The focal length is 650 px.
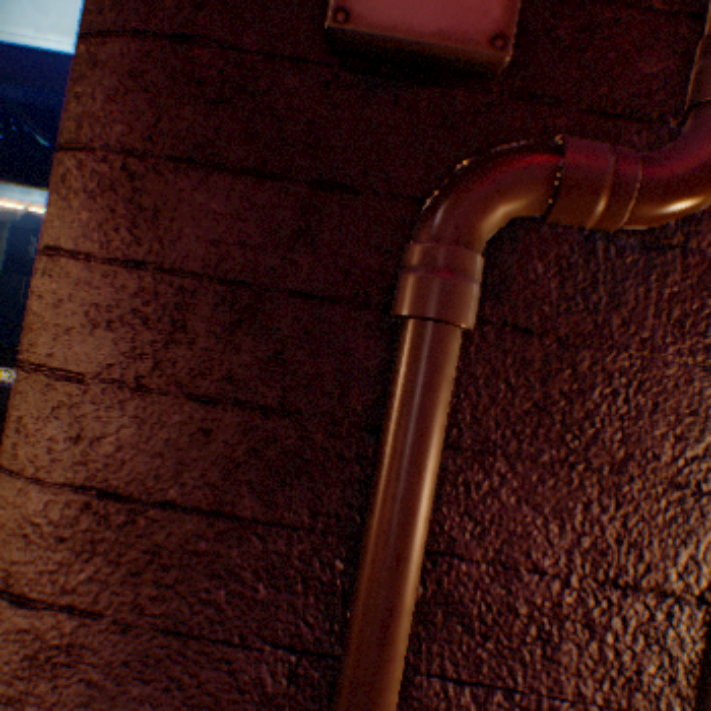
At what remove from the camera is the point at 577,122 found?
7.39ft

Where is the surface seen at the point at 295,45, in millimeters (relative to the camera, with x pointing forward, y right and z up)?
(2280, -208, 1074)

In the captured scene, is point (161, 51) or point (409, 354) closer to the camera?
point (409, 354)

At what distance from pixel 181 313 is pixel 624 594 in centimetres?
180

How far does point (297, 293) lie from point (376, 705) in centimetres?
132

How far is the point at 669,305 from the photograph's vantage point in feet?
7.31

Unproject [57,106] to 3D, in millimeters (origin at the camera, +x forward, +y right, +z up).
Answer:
(19932, -9037, 7543)

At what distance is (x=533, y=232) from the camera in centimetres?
224

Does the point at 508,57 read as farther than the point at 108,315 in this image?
No

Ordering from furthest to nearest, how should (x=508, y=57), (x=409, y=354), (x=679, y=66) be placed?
(x=679, y=66) → (x=508, y=57) → (x=409, y=354)

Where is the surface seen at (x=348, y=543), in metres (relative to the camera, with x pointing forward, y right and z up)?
(2.22, -0.02, -0.65)

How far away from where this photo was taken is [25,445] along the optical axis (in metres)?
2.30

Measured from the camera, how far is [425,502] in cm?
192

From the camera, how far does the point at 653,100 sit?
225 cm

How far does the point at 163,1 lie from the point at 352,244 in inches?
42.6

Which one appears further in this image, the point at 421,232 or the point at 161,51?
the point at 161,51

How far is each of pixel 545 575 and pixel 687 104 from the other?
1589 millimetres

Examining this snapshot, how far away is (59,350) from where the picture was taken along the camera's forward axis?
2293 millimetres

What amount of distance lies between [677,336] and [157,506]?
1883 mm

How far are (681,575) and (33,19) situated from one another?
13985 mm

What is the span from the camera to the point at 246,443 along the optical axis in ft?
7.35

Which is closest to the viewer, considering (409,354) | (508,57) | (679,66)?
(409,354)

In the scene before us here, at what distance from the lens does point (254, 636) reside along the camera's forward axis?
87.4 inches
